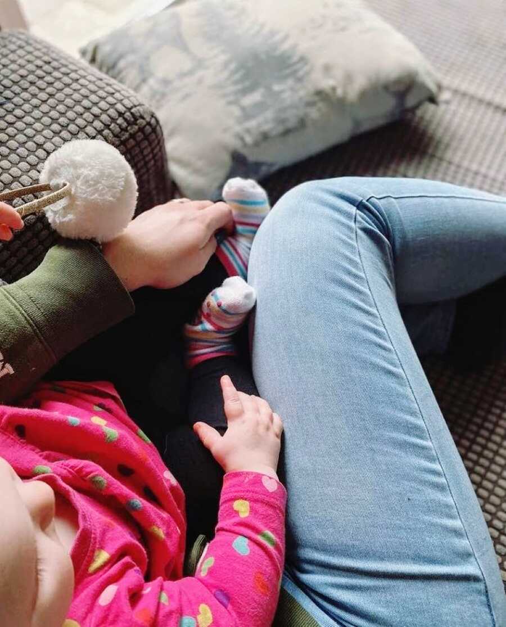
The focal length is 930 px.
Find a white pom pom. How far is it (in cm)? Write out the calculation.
Location: (90, 190)
Edges: (77, 139), (103, 240)
Span in the image = √((103 − 77)² + (240 − 139)²) = 104 px
True span ≈ 9.5 cm
Depth = focal length × true span / span in the image = 930 × 9.5 / 104 = 85.0 cm
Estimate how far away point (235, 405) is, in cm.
86.1
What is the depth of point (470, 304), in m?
1.04
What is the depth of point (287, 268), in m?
0.89
